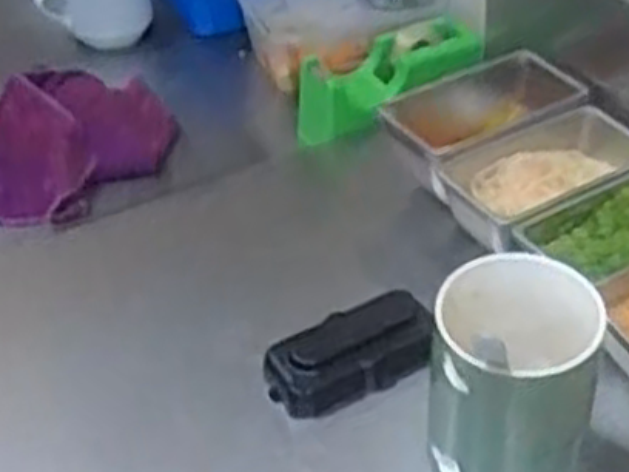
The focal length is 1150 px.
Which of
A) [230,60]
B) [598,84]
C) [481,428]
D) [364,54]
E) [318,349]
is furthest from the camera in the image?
[230,60]

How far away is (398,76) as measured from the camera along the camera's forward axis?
880 mm

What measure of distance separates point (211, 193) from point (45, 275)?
0.424 feet

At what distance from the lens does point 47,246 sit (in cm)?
81.7

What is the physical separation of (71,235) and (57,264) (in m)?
0.029

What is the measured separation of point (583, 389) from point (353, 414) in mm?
151

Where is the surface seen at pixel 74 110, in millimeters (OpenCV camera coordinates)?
(-186, -98, 914)

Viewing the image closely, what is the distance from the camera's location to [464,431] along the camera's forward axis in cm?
60.2

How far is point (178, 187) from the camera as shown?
861 millimetres

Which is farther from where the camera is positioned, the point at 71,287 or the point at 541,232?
the point at 71,287

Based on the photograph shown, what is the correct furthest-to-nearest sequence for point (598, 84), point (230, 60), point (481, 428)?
point (230, 60) > point (598, 84) > point (481, 428)

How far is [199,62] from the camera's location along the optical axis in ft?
3.507

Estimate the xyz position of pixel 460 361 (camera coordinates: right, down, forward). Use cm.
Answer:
(7.0, 6.0, 55.0)

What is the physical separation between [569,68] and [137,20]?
0.412m

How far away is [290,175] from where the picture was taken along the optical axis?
85.7cm

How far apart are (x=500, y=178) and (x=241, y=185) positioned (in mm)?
201

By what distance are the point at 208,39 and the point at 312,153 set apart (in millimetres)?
233

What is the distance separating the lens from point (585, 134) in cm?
77.7

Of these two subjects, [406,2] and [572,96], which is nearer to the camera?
[572,96]

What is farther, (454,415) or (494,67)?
(494,67)

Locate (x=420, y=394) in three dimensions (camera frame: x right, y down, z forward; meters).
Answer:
(0.062, 0.092, 0.673)

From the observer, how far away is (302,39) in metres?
0.917

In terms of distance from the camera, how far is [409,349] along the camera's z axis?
0.687 m
